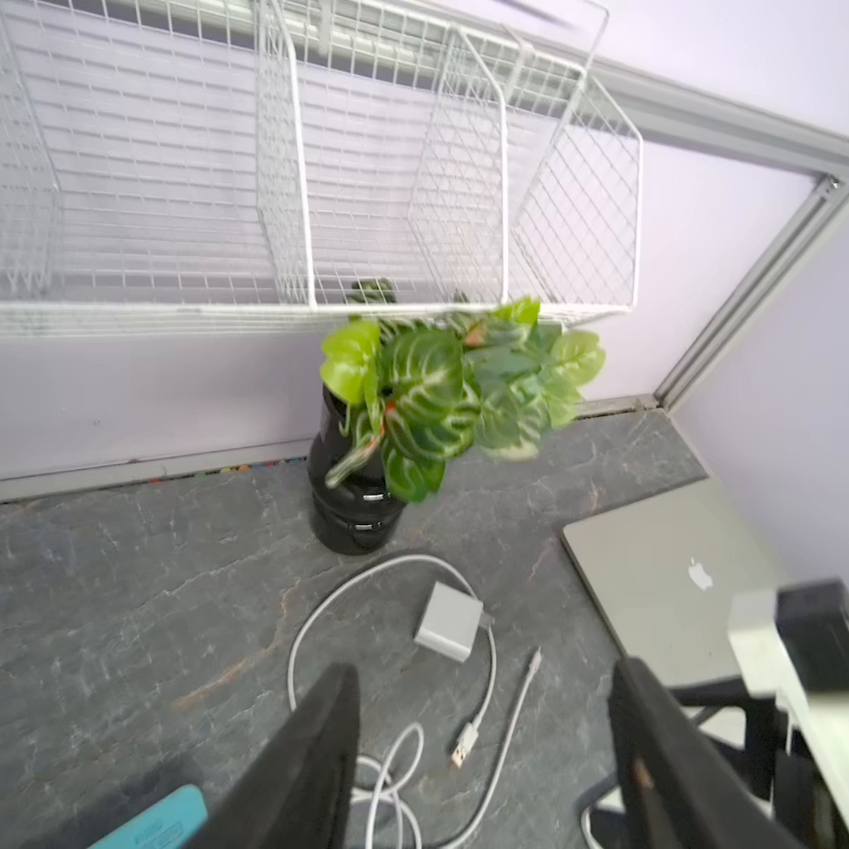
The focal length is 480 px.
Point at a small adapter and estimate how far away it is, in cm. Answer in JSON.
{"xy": [448, 626], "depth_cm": 43.7}
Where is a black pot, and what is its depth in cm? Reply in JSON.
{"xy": [354, 520], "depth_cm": 42.7}
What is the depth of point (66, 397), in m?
0.41
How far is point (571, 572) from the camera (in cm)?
54.7
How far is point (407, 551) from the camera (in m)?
0.50
